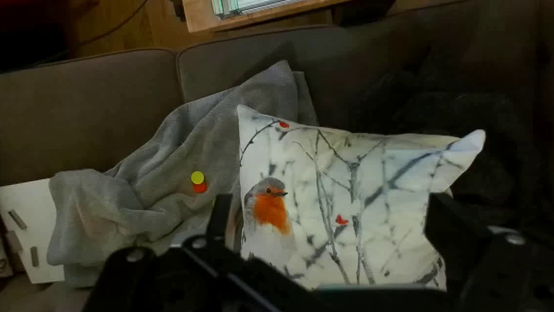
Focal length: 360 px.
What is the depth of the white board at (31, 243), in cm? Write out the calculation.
Actual span: about 29.0 cm
Opposite edges: (21, 183), (39, 283)
Span in pixels = sqrt((39 - 21)^2 + (283 - 183)^2) = 102 px
Depth = focal length * actual span / span in pixels = 360 * 29.0 / 102 = 102.4 cm
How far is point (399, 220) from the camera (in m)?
0.556
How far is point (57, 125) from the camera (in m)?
0.952
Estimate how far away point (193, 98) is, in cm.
87.4
